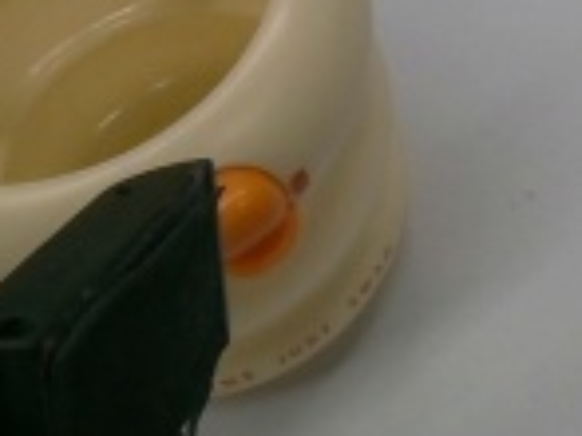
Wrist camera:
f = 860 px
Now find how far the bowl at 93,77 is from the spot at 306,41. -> 0.080 m.
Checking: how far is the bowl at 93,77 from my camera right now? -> 0.208 m.
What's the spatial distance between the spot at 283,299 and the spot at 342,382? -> 0.053 m.
